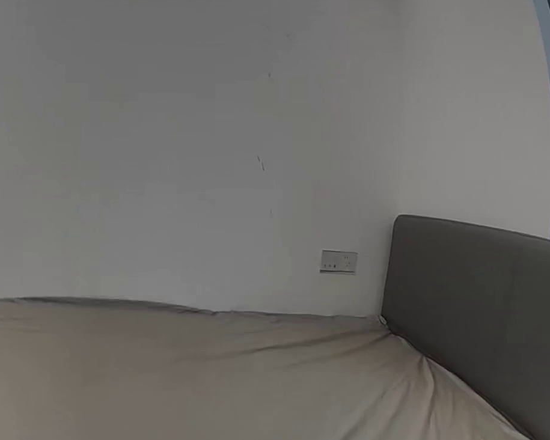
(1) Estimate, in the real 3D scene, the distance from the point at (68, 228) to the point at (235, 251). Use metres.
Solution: 0.727
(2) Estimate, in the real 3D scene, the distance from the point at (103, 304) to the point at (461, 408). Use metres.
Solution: 1.393
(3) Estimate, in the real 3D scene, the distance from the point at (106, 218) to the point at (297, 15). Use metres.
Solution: 1.260
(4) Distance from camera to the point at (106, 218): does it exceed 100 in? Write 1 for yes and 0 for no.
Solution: 0
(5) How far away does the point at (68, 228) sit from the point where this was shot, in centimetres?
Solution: 126.4
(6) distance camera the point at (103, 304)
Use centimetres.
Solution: 129.5
